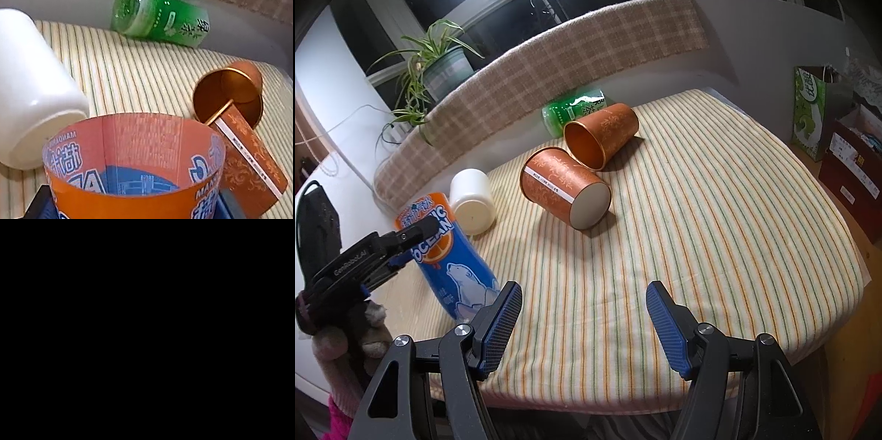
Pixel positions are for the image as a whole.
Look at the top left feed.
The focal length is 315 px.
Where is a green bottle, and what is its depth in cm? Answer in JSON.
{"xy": [157, 14], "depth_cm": 35.0}
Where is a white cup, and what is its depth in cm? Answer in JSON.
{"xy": [16, 83], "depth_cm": 17.0}
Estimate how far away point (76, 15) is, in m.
0.380
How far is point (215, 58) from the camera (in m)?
0.423
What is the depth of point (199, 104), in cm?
31.2
